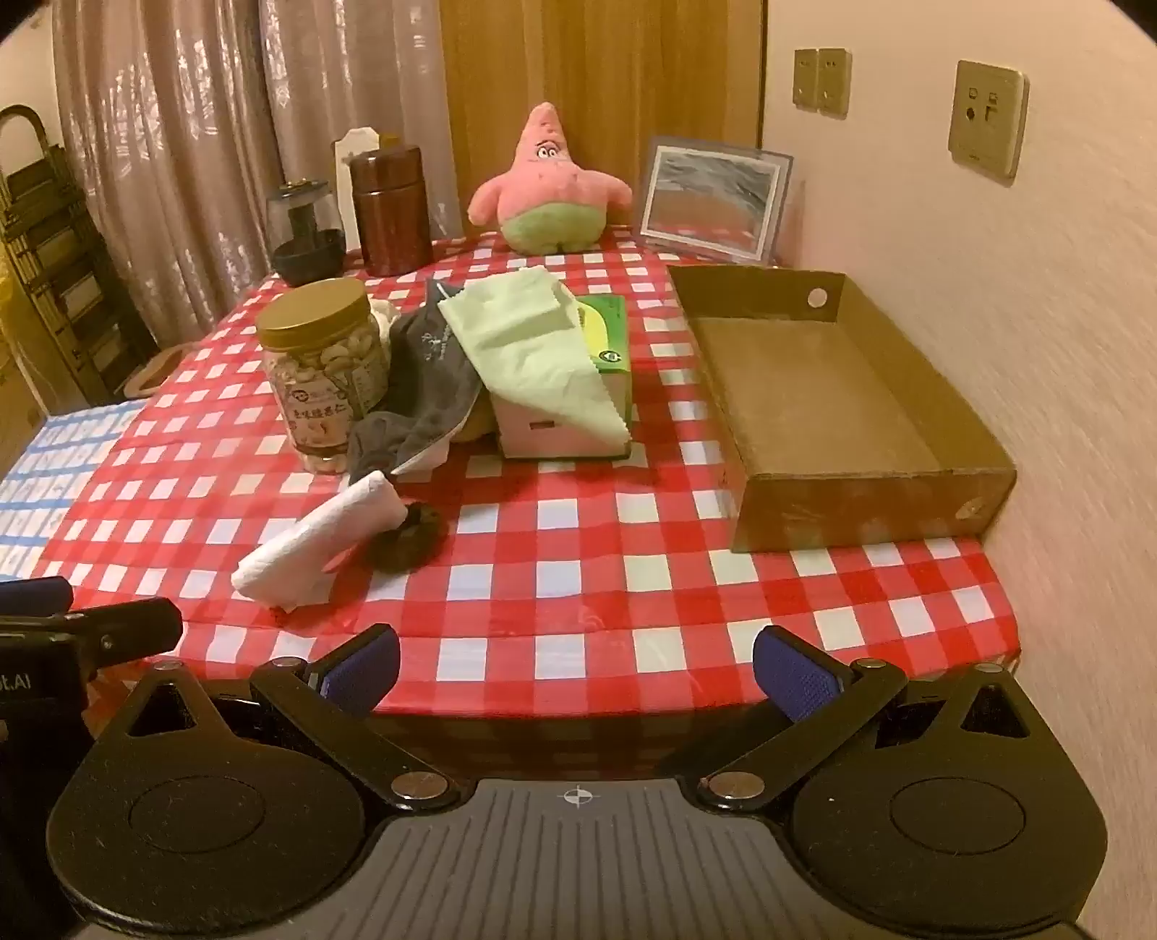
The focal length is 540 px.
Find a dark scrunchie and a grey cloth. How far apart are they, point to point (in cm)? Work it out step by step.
Dark scrunchie: at (408, 539), depth ≈ 33.8 cm
Grey cloth: at (427, 384), depth ≈ 37.7 cm
Difference across the image ≈ 11.0 cm
Depth difference = 37.7 - 33.8 = 3.9 cm
Distance = sqrt(difference across the image^2 + depth difference^2) = sqrt(11.0^2 + 3.9^2) = 11.7 cm
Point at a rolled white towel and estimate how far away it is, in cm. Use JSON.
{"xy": [318, 543], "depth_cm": 28.6}
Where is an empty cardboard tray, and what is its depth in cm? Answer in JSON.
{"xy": [831, 406], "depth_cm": 43.3}
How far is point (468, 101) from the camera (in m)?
0.658
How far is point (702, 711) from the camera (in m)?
0.262
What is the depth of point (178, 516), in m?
0.381
